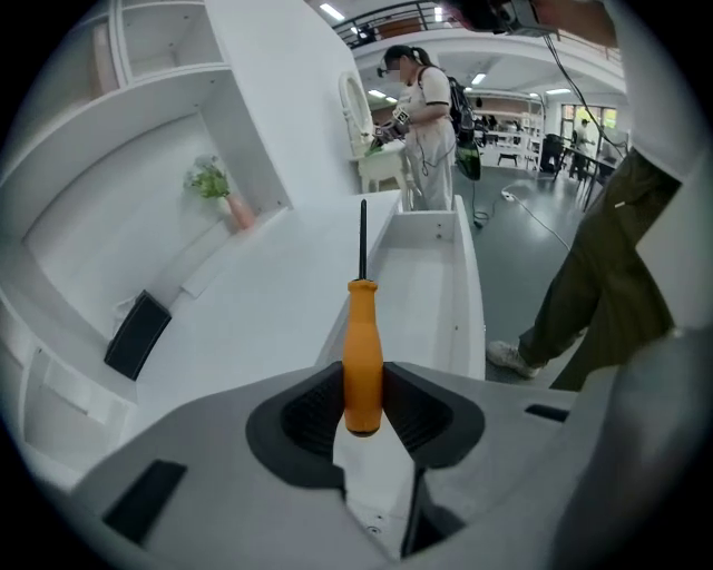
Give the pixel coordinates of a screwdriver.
[362, 351]

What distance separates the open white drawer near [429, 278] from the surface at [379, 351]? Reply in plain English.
From the open white drawer near [429, 278] to the surface at [379, 351] it is 10.6 inches.

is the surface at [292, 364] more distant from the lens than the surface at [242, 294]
No.

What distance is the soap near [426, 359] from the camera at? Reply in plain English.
I can't find the soap in this picture.

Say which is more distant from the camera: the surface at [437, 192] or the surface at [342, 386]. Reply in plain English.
Out of the surface at [437, 192] and the surface at [342, 386], the one further from the camera is the surface at [437, 192].

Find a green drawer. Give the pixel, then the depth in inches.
I can't find the green drawer in this picture.

